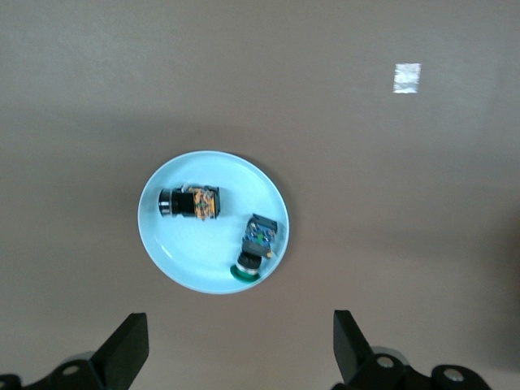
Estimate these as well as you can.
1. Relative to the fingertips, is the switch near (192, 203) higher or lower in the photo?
higher
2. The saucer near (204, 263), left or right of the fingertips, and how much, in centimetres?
left 6.6 centimeters
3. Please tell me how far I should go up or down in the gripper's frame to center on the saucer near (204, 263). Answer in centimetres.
down 4.5 centimeters
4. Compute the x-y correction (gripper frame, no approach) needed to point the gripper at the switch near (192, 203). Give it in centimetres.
left 6.9 centimeters, up 3.9 centimeters
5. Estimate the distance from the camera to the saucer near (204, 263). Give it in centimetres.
approximately 41.3 centimeters
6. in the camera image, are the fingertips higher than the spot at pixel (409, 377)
yes
